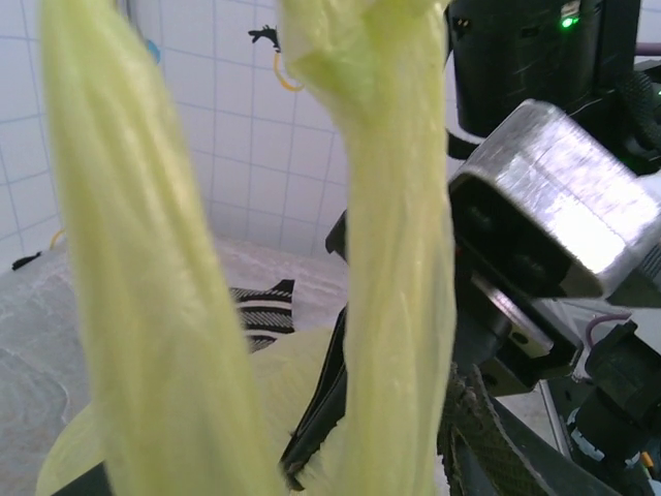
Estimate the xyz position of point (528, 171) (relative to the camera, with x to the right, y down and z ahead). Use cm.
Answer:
(4.4, -1.8, 9.0)

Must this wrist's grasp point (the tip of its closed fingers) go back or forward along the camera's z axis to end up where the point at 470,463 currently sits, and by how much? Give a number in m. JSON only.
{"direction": "back", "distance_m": 0.018}

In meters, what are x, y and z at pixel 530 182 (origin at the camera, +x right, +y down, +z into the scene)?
(0.045, -0.015, 0.090)

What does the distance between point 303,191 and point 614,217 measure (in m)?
0.664

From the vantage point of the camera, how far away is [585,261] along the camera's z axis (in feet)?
0.287

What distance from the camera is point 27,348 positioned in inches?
17.51

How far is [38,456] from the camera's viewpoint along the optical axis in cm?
35.0

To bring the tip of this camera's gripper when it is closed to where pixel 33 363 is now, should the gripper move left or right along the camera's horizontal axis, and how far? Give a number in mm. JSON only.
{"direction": "left", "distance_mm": 319}

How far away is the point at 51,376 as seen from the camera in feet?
1.378

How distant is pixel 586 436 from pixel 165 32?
80.9cm

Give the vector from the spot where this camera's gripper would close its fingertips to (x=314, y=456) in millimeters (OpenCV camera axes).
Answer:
(-6, 32, 32)

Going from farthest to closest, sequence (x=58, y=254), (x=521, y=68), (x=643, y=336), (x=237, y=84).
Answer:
(x=237, y=84) > (x=58, y=254) > (x=643, y=336) > (x=521, y=68)

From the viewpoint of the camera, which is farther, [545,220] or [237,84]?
[237,84]

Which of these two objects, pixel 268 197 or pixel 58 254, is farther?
pixel 268 197

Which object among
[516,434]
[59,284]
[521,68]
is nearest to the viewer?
[516,434]

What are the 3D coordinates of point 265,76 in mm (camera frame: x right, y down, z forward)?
(-103, -281, 657)

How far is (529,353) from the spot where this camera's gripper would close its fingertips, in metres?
0.089

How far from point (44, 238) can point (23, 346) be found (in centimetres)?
24.0

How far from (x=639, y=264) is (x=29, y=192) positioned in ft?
2.320

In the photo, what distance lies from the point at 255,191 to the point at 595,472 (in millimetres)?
633

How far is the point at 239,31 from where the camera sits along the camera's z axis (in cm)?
63.3

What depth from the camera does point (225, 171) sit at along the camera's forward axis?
2.459ft

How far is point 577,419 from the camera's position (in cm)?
44.1

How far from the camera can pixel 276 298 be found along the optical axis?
552 mm

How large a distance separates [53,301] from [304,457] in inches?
20.41

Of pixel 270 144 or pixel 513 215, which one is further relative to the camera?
pixel 270 144

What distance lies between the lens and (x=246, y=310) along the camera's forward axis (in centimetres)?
52.3
